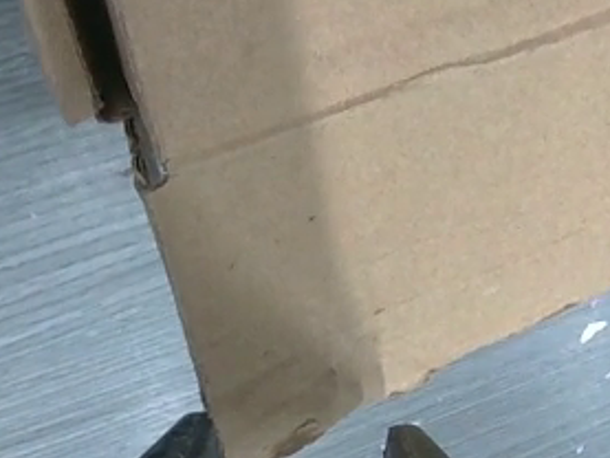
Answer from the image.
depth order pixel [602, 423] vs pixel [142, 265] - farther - pixel [602, 423]
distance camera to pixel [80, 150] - 19.4 centimetres
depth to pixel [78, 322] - 21.5 centimetres
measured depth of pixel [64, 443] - 23.3 centimetres
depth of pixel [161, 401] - 23.8 centimetres
